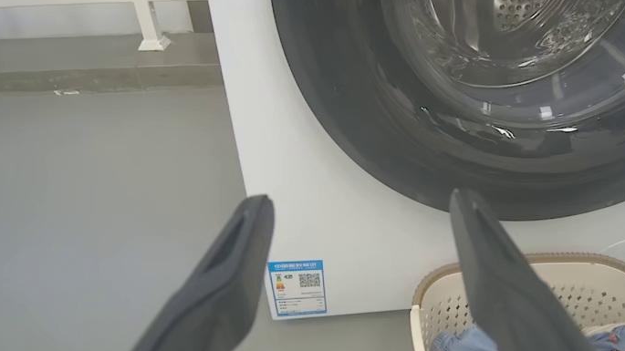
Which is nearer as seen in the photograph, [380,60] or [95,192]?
[380,60]

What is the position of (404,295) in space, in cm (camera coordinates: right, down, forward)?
(11.8, 15.3, 58.0)

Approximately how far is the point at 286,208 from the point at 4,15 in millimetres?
1058

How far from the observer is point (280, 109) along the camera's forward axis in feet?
1.349

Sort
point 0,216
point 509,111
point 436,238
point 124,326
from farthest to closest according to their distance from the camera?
point 0,216 > point 124,326 > point 436,238 > point 509,111

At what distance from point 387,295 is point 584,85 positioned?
341mm

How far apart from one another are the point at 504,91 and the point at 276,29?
242 millimetres

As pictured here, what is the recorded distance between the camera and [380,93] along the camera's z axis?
384mm

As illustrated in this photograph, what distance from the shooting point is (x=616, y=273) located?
0.495 m

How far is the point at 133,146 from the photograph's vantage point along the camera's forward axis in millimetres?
973

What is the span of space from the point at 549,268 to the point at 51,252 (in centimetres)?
71.7

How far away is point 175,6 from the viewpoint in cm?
111.6

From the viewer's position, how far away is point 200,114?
1.047 metres

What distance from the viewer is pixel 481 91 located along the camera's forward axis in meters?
0.433

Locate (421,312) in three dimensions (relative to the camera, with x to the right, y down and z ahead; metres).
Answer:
(0.116, 0.144, 0.481)

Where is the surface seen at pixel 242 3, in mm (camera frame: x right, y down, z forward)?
(-55, -135, 352)

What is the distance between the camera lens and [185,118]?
1.038 m

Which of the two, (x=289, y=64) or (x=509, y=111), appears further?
(x=509, y=111)

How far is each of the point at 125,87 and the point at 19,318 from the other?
621 mm

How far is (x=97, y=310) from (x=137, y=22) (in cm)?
73.9

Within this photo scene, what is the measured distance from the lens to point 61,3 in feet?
3.553

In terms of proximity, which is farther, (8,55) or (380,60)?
(8,55)

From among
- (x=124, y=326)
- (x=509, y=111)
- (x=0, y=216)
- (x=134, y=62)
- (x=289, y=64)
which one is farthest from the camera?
(x=134, y=62)
